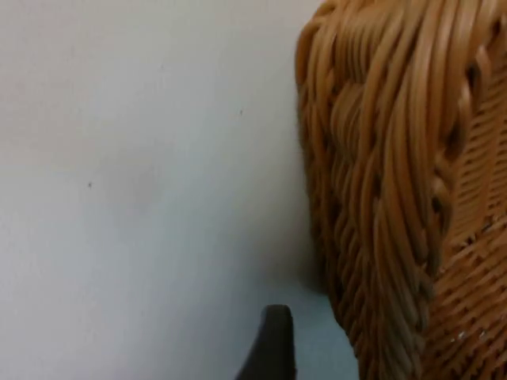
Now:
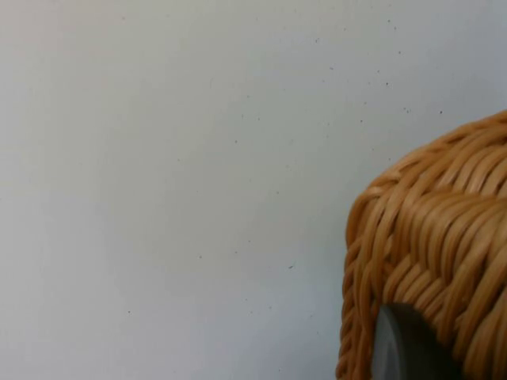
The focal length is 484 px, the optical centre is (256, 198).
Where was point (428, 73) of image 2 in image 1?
out of view
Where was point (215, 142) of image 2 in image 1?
out of view
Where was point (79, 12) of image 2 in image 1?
out of view
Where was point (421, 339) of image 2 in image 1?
on the gripper
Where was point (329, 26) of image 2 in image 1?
out of view
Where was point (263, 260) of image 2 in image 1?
hidden
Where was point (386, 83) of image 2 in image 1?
out of view
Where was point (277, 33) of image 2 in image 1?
out of view
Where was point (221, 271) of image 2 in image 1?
[263, 151]
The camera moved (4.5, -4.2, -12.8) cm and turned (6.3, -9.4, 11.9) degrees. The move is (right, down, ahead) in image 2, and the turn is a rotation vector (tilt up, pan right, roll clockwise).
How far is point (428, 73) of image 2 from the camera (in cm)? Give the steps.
In image 1: out of view, so can't triangulate
Depth ≈ 31.6 cm
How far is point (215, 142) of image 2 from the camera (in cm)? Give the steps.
In image 1: out of view, so can't triangulate
Depth ≈ 25.4 cm
